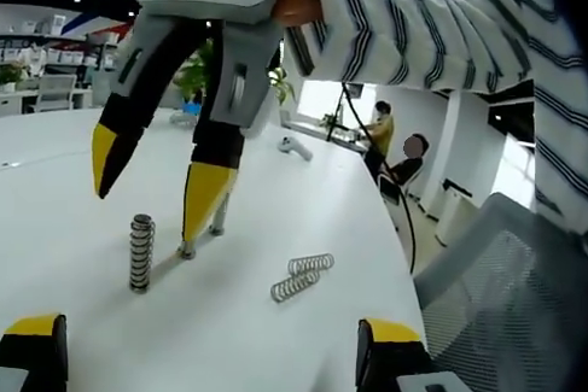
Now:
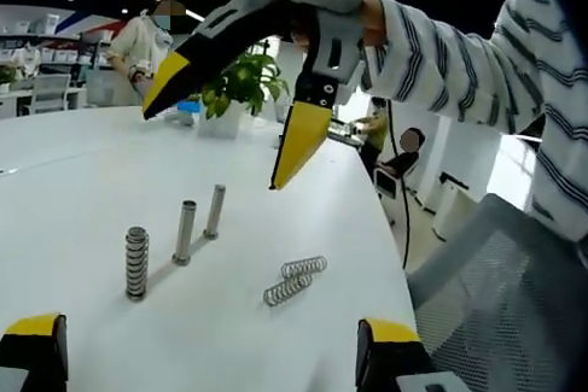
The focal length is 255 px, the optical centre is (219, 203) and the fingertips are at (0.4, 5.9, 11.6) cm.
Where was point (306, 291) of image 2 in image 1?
[313, 288]
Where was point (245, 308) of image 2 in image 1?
[251, 303]
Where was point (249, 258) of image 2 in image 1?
[255, 254]
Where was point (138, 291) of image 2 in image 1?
[141, 282]
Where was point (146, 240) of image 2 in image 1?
[152, 228]
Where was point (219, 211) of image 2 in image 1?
[224, 209]
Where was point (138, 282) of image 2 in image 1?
[142, 273]
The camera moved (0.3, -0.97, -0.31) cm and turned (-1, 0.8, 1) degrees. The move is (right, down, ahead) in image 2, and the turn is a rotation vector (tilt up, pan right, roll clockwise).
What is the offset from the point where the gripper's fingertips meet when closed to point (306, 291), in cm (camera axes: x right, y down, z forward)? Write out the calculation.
Same point in image 1: (313, 288)
Lens distortion: small
Corrected for the turn = (313, 288) rotated by (1, -0.8, -1) degrees = (310, 281)
Shift in y = 281 - 291 = -10 px
Pixels from centre = 281 - 203 = 78 px
Depth = (focal length · move down - pixels from centre · move ahead) / shift = (255 · (-0.97) - 78 · (-0.31)) / (-10) = (-247.35 - (-24.18)) / (-10) = -223.17 / (-10) = 22.3 cm
Right of the camera ≈ 8.2 cm
Down from the camera ≈ 8.4 cm
From the fingertips = (right, down, depth) - fingertips = (8.2, 8.4, 22.3) - (0.4, 5.9, 11.6) = (7.8, 2.5, 10.7) cm
Would the fingertips close on that exact spot? no
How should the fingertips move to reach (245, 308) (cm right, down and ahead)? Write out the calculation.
Same point in image 1: (251, 303)
Lens distortion: small
Corrected for the turn = (251, 303) rotated by (1, -0.8, -1) degrees = (249, 297)
Shift in y = 297 - 308 = -11 px
Pixels from centre = 297 - 203 = 94 px
Depth = (focal length · move down - pixels from centre · move ahead) / shift = (255 · (-0.97) - 94 · (-0.31)) / (-11) = (-247.35 - (-29.14)) / (-11) = -218.21 / (-11) = 19.8 cm
Right of the camera ≈ 2.1 cm
Down from the camera ≈ 8.7 cm
From the fingertips = (right, down, depth) - fingertips = (2.1, 8.7, 19.8) - (0.4, 5.9, 11.6) = (1.7, 2.8, 8.2) cm
Would the fingertips close on that exact spot? no
